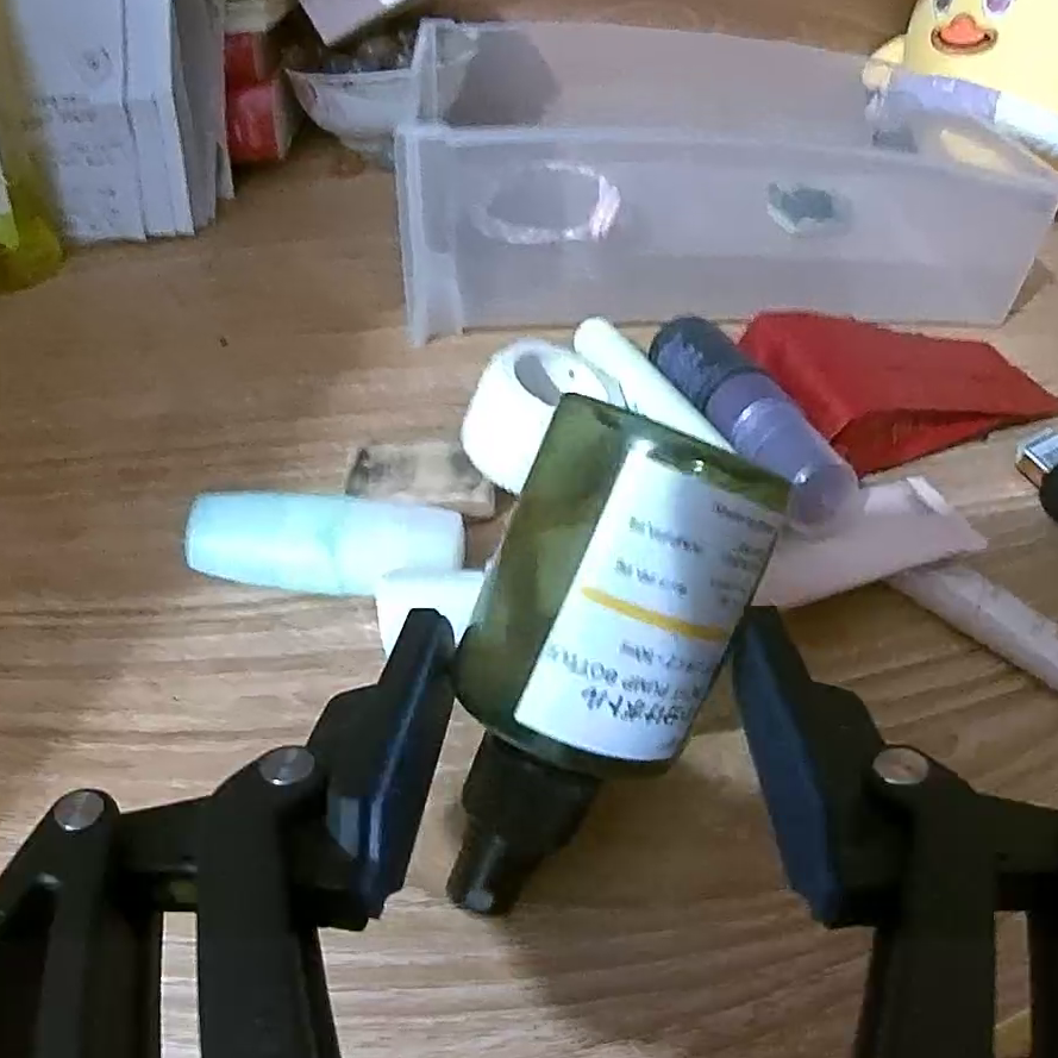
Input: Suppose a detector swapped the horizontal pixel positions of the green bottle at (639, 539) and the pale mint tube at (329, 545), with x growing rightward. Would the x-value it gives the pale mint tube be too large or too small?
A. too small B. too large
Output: B.
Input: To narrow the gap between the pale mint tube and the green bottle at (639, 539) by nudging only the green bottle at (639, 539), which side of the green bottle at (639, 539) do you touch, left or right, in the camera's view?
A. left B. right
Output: B.
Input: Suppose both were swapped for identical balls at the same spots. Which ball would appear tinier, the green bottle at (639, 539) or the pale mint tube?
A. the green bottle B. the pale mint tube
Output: B.
